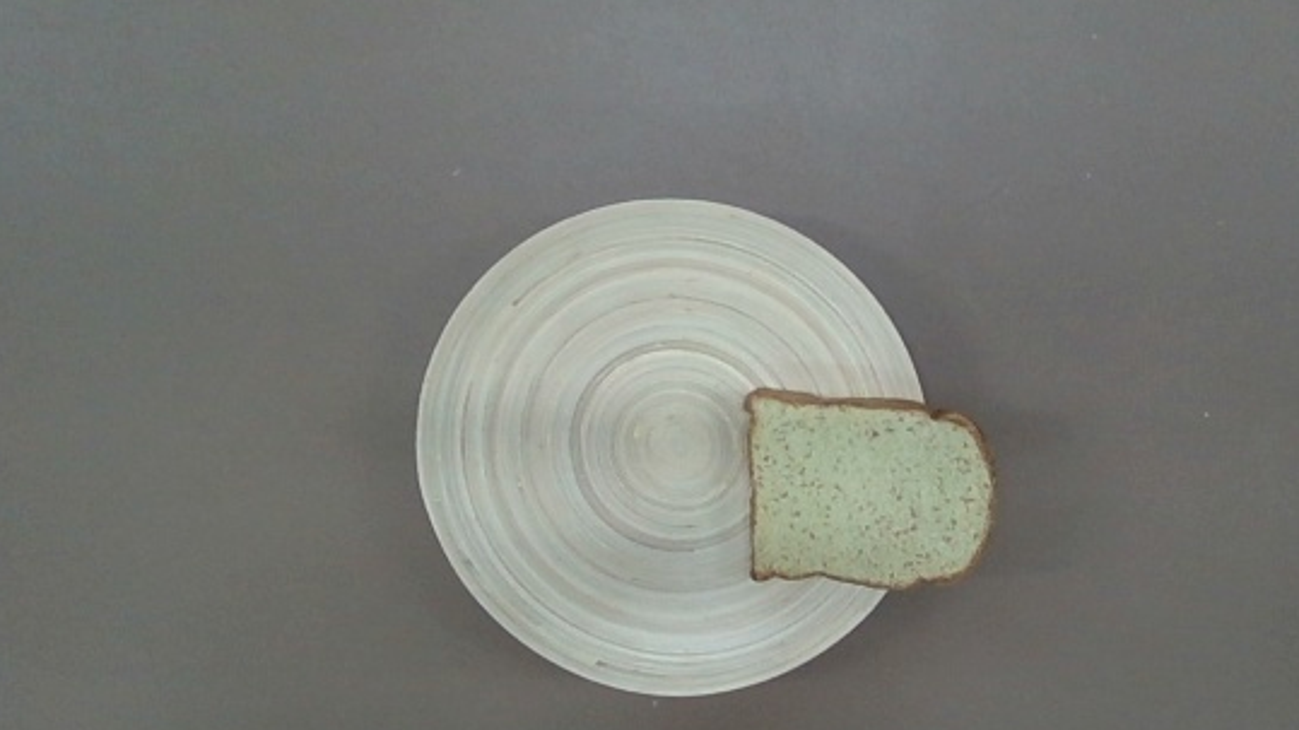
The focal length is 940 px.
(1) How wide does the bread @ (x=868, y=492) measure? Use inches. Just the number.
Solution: 5.5
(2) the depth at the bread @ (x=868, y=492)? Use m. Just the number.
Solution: 0.532
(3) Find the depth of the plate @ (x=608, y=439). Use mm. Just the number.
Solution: 568
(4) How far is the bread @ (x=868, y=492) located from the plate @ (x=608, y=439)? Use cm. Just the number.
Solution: 16.0
